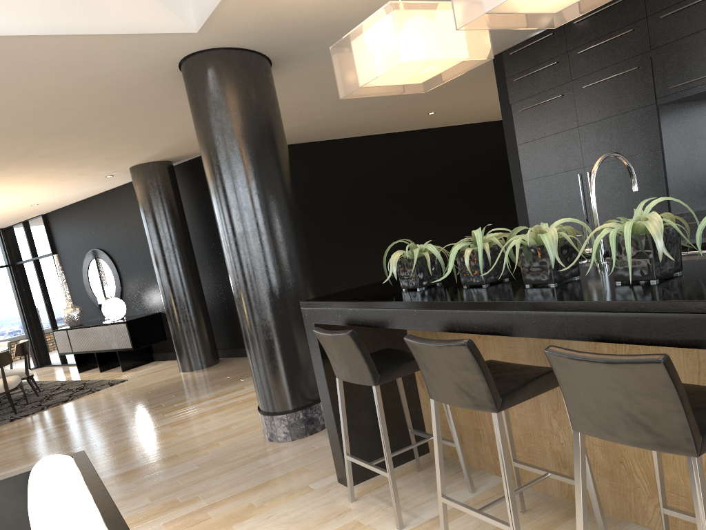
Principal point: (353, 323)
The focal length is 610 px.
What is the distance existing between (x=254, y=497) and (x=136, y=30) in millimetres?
2781

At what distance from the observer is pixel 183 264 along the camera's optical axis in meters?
7.93

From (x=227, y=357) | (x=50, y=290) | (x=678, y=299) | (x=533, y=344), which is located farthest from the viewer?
(x=50, y=290)

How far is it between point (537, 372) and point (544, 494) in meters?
0.91

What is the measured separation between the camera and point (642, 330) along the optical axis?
62.4 inches

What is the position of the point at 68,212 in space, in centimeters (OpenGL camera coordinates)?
(-475, 184, -1016)

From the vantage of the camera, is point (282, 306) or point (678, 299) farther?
point (282, 306)

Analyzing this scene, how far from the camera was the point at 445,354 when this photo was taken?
2149 millimetres

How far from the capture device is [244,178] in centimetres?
416

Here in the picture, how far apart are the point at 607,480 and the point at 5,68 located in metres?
3.98

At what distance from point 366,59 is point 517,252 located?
1.28m

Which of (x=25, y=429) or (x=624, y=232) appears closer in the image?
(x=624, y=232)

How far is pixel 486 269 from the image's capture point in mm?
2449

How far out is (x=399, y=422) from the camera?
11.7 feet

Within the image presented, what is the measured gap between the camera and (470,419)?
326 centimetres

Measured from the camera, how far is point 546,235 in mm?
2041

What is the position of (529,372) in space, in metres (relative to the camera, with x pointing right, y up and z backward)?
(0.67, -0.18, -2.30)

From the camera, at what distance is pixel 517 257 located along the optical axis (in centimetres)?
211

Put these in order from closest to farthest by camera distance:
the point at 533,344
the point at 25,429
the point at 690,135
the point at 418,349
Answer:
the point at 418,349, the point at 533,344, the point at 690,135, the point at 25,429

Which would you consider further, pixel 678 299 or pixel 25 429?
pixel 25 429

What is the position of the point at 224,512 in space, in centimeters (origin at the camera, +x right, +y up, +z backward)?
(-72, -106, -342)

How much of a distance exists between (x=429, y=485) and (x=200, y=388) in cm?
424

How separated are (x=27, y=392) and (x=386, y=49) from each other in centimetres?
840
